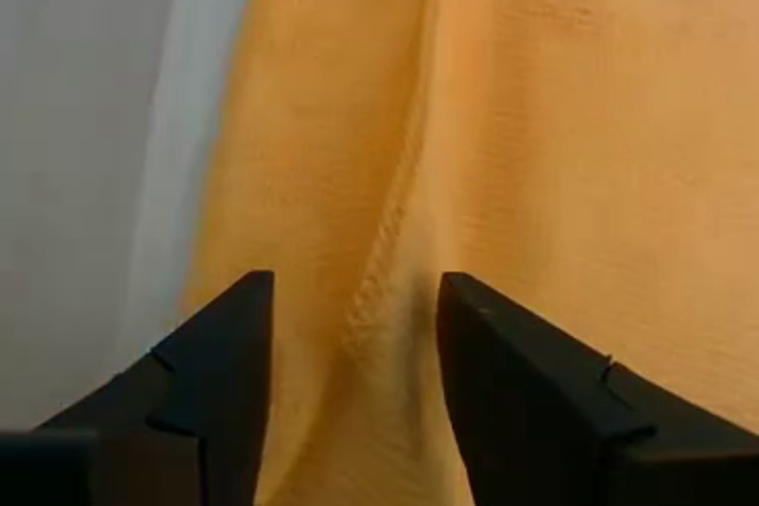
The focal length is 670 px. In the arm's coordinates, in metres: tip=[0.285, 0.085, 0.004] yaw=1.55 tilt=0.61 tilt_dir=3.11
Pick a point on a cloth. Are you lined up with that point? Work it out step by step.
Cloth: pixel (353, 334)
Where the gripper would land if lowered straight down: (359, 307)
Offset right in the picture ≈ -0.001 m
Offset up in the picture ≈ -0.005 m
Picture right, in the arm's axes = (cos(yaw), sin(yaw)) = (cos(1.55), sin(1.55)) = (0.021, 1.000)
Picture up, in the arm's axes = (-sin(yaw), cos(yaw)) = (-1.000, 0.021)
Move = offset right × picture right + offset up × picture up = -0.001 × (0.021, 1.000) + (-0.005) × (-1.000, 0.021) = (0.005, -0.001) m
New position = tip + move = (0.285, 0.085) + (0.005, -0.001) = (0.290, 0.084) m
Length of the move = √(0.005² + (-0.001)²) = 0.005 m
Lined up (within 0.02 m)? 0.005 < 0.02, so yes
